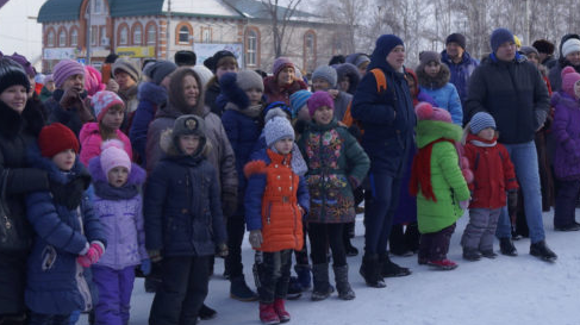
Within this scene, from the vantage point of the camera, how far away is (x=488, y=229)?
309 inches

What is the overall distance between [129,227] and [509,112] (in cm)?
391

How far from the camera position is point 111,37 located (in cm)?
6559

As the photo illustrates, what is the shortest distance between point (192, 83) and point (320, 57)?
187 ft

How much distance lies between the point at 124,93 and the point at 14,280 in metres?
2.93

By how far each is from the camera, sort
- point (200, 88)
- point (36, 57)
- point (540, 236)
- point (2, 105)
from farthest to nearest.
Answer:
point (36, 57) → point (540, 236) → point (200, 88) → point (2, 105)

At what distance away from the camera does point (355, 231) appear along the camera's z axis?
9.74m

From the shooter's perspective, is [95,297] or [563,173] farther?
[563,173]

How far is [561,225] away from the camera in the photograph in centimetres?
889

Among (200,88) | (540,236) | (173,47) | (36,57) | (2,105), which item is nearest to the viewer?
(2,105)

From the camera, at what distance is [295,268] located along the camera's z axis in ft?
22.9

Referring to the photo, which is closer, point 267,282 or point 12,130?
point 12,130

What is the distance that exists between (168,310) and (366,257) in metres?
1.94

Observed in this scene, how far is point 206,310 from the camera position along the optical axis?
646 cm

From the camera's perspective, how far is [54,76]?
6984mm

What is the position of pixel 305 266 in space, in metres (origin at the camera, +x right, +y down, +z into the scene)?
(0.13, 0.83, 6.95)

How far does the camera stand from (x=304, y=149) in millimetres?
6525

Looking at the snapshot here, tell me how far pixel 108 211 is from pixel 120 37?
204 feet

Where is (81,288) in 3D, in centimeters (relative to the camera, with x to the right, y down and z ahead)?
(-117, 71, 499)

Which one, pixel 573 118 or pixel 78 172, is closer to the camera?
pixel 78 172

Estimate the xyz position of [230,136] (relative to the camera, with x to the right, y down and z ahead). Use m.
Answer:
(-0.46, -0.21, 6.78)

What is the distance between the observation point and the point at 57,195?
4.84m

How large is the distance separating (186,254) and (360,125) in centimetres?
222
